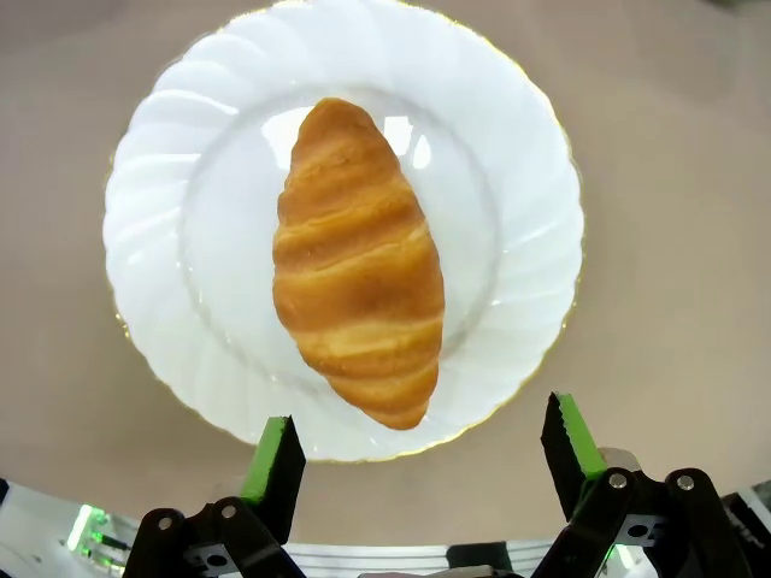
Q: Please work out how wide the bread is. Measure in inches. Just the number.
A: 2.6
